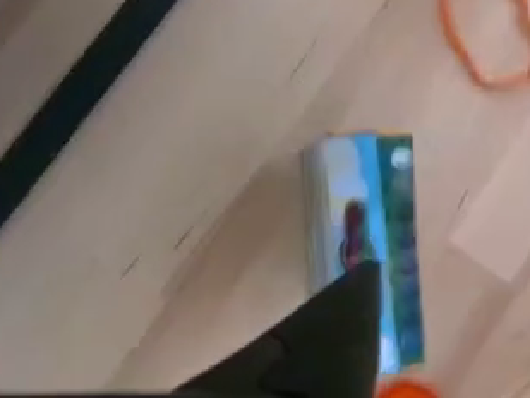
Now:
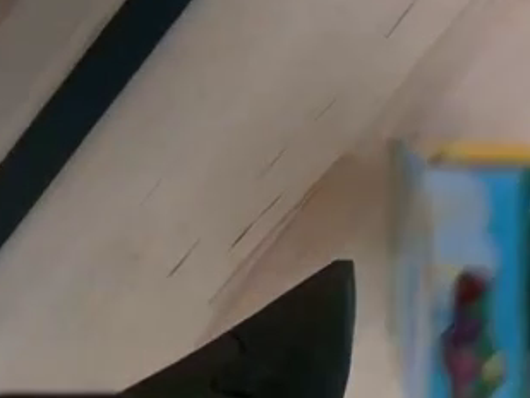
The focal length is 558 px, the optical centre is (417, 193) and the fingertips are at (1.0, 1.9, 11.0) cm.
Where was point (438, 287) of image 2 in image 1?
[334, 215]
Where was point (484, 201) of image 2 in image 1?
[357, 156]
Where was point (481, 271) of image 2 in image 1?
[361, 201]
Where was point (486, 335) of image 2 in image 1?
[367, 245]
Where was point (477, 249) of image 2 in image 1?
[357, 187]
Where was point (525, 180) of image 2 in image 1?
[381, 142]
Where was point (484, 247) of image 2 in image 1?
[361, 186]
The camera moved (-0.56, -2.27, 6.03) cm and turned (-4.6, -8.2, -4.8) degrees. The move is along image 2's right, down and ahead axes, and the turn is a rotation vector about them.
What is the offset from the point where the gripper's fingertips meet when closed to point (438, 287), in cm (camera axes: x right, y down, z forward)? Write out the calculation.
Same point in image 1: (334, 215)
Lens distortion: small
Without the rotation = (334, 215) rotated by (4.6, 8.2, 4.8) degrees = (415, 167)
Disparity in y = 167 - 287 = -120 px
Pixels from centre = 167 - 193 = -26 px
Depth = (focal length × move down - pixels from centre × move ahead) / disparity = (558 × (-2.27) - (-26) × 6.03) / (-120) = (-1266.66 - (-156.78)) / (-120) = -1109.88 / (-120) = 9.2 cm
Right of the camera = (x - centre x) × depth / focal length = (438 - 417) × 9.2 / 558 = 0.3 cm
Down from the camera = (y - centre y) × depth / focal length = (287 - 193) × 9.2 / 558 = 1.5 cm
From the fingertips = (right, down, depth) - fingertips = (0.3, 1.5, 9.2) - (1.0, 1.9, 11.0) = (-0.7, -0.4, -1.8) cm
Between the fingers? yes
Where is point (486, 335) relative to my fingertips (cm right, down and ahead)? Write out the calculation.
Same point in image 1: (367, 245)
Lens distortion: small
Without the rotation = (367, 245) rotated by (4.6, 8.2, 4.8) degrees = (445, 199)
Disparity in y = 199 - 335 = -136 px
Pixels from centre = 199 - 193 = 6 px
Depth = (focal length × move down - pixels from centre × move ahead) / disparity = (558 × (-2.27) - 6 × 6.03) / (-136) = (-1266.66 - 36.18) / (-136) = -1302.84 / (-136) = 9.6 cm
Right of the camera = (x - centre x) × depth / focal length = (486 - 417) × 9.6 / 558 = 1.2 cm
Down from the camera = (y - centre y) × depth / focal length = (335 - 193) × 9.6 / 558 = 2.4 cm
From the fingertips = (right, down, depth) - fingertips = (1.2, 2.4, 9.6) - (1.0, 1.9, 11.0) = (0.2, 0.5, -1.4) cm
Between the fingers? yes
